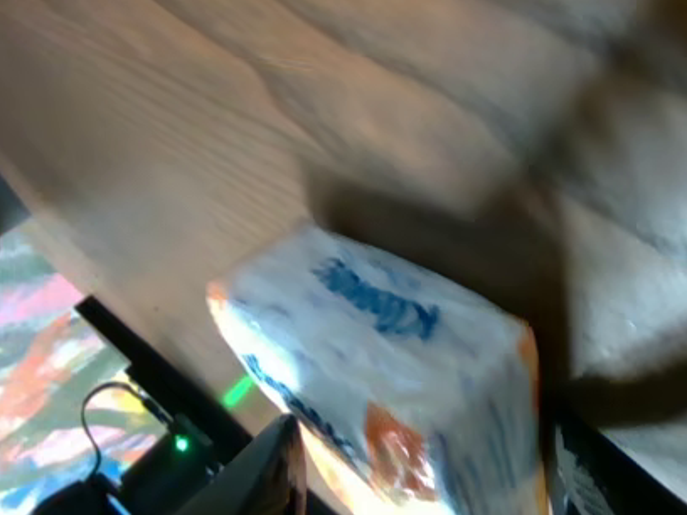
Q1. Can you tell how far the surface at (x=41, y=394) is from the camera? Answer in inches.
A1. Roughly 43.3 inches from the viewpoint.

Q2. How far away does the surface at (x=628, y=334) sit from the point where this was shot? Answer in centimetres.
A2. 6.4 centimetres.

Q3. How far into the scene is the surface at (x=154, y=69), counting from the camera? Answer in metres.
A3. It's 0.114 metres away.

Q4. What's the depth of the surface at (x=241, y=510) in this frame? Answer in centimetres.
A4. I'd say 6.8 centimetres.

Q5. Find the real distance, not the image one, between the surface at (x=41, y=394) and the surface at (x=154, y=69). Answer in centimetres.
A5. Just about 115.3 centimetres.

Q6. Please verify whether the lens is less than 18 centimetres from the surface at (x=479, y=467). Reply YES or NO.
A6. YES.

